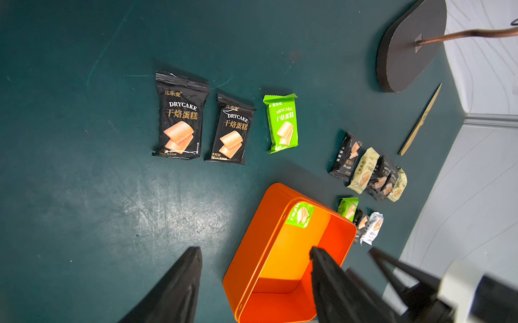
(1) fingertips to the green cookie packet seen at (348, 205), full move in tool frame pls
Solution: 18.7 cm right; 16.2 cm down; 22.5 cm forward
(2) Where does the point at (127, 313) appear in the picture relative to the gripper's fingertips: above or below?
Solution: below
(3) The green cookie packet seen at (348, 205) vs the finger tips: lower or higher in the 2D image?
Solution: higher
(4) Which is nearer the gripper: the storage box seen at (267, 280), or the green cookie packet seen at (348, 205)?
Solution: the storage box
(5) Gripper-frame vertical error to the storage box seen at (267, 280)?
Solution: 24.6 cm down
